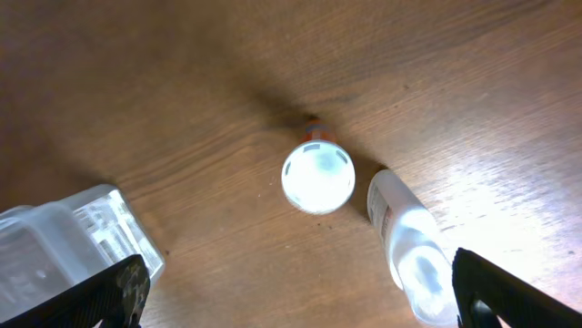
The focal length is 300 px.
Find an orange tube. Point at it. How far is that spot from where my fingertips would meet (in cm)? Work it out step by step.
Where the fingertips would meet: pixel (287, 271), depth ≈ 9.5 cm
Orange tube: pixel (317, 176), depth ≈ 13.7 cm
Ahead = object depth − fingertip depth = 13.7 − 9.5 = 4.2 cm
Right of the fingertips ≈ 1.4 cm
Down from the fingertips ≈ -2.9 cm
Straight-line distance = √(ahead² + right² + down²) = √(4.2² + 1.4² + (-2.9)²) = 5.3 cm
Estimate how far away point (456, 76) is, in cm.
25.0
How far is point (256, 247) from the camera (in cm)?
30.7
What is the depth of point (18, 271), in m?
0.34
